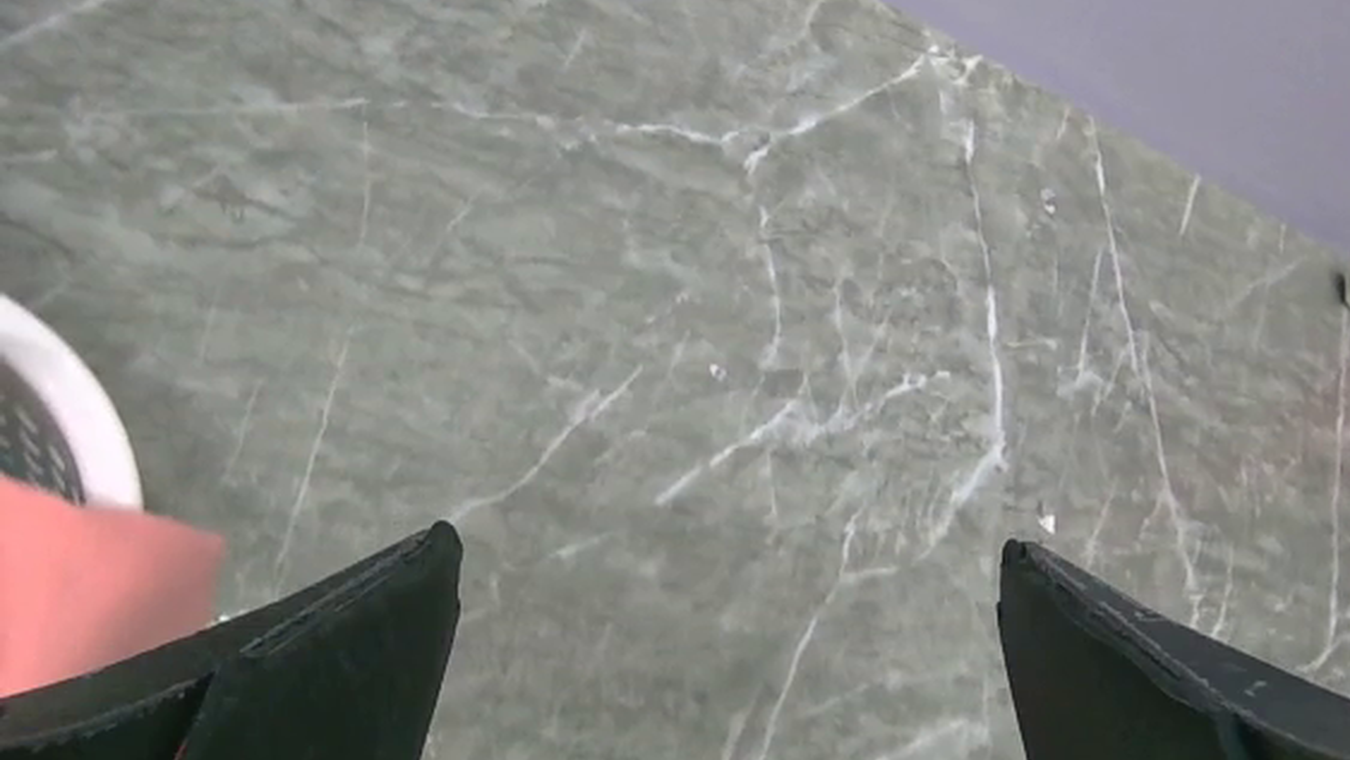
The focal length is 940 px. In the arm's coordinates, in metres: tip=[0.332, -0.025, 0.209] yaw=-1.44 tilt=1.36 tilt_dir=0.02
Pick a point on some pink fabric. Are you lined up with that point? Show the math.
Pink fabric: at (104, 583)
Going straight down, the gripper lands at: (483, 730)
Gap right in the image ≈ -0.096 m
Gap up in the image ≈ 0.006 m
Image right, in the arm's axes = (cos(yaw), sin(yaw)) = (cos(-1.44), sin(-1.44)) = (0.130, -0.991)
Image up, in the arm's axes = (-sin(yaw), cos(yaw)) = (0.991, 0.130)
Move = gap right * image right + gap up * image up = -0.096 * (0.130, -0.991) + 0.006 * (0.991, 0.130) = (-0.007, 0.096) m
New position = tip + move = (0.332, -0.025) + (-0.007, 0.096) = (0.325, 0.071) m
Distance to move = sqrt((-0.007)^2 + 0.096^2) = 0.096 m
Lined up (within 0.02 m)? 0.096 >= 0.02, so no
